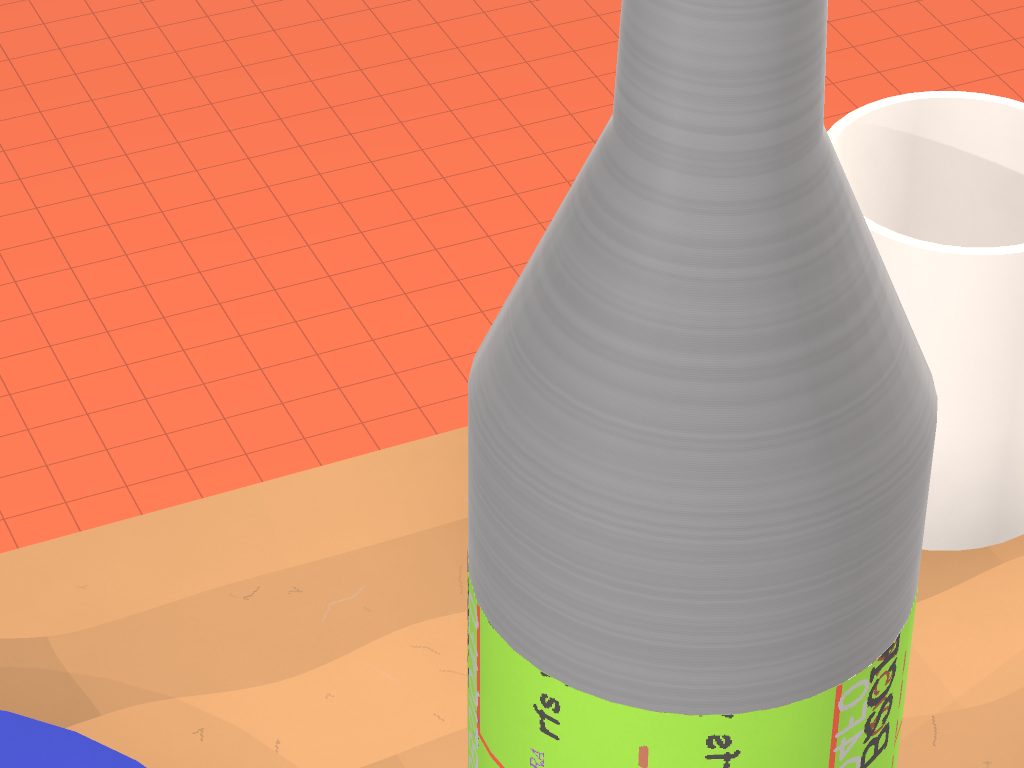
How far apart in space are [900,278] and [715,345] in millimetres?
254

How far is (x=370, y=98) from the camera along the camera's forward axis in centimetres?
259.2

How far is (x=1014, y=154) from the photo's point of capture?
29.58 inches

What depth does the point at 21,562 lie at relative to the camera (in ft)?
2.44

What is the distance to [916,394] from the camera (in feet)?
1.58

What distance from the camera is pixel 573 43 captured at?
266.5cm

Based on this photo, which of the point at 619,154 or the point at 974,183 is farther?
the point at 974,183

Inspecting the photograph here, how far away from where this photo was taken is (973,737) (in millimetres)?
697

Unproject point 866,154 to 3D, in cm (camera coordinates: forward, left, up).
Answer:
(74.9, -8.7, 5.6)

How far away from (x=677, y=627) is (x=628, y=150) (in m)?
0.08

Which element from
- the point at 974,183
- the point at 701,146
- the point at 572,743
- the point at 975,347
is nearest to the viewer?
the point at 701,146

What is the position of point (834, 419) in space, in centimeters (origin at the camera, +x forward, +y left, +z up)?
(46.6, -4.9, -0.5)

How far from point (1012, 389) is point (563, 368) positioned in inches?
10.83

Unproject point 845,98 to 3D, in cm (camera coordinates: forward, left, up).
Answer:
(259.8, -28.3, 24.2)

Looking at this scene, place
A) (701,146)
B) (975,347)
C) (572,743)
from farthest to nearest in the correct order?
(975,347)
(572,743)
(701,146)

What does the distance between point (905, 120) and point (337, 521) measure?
0.17 metres

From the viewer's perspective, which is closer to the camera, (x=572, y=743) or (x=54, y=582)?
(x=572, y=743)

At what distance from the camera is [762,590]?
0.47m

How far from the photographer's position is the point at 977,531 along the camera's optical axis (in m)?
0.75

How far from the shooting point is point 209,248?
2.42 meters

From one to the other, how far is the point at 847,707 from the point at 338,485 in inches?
11.31

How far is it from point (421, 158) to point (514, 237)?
136 mm

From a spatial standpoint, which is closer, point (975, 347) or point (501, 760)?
point (501, 760)
